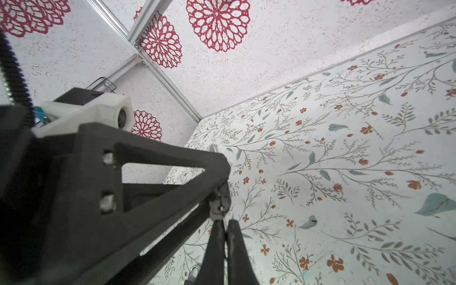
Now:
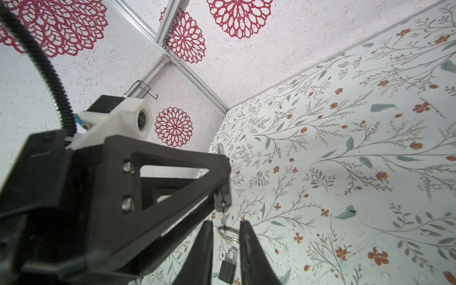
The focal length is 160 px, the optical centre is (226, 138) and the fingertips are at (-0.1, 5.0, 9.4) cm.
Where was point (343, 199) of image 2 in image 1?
[306, 209]
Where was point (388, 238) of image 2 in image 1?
[343, 245]
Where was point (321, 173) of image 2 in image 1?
[287, 184]
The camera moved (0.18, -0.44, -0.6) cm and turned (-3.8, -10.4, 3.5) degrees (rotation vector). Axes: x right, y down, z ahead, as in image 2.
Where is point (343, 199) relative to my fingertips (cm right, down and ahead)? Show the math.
Match in image 1: (306, 209)
Lens distortion: small
With the camera's turn undone = (306, 209) rotated by (3.8, 10.4, -3.5) degrees = (348, 198)
Disparity in x = 348 - 343 = 5 px, too small to triangulate
Depth: about 23.2 cm
Right of the camera: about 17.1 cm
Down from the camera: about 8.3 cm
Offset = (right, down, depth) - fingertips = (17.1, 8.3, 23.2) - (-0.1, 5.0, 9.4) = (17.2, 3.3, 13.8) cm
Would closing now pinch that exact spot? no
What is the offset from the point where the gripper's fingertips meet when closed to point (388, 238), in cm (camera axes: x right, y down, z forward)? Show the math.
Match in image 1: (343, 245)
Lens distortion: small
With the camera's turn undone = (343, 245) rotated by (3.8, 10.4, -3.5) degrees = (395, 238)
Disparity in x = 395 - 388 = 7 px, too small to triangulate
Depth: about 18.0 cm
Right of the camera: about 18.3 cm
Down from the camera: about 10.6 cm
Offset = (right, down, depth) - fingertips = (18.3, 10.6, 18.0) - (-0.1, 5.0, 9.4) = (18.4, 5.6, 8.6) cm
Would closing now pinch that exact spot? no
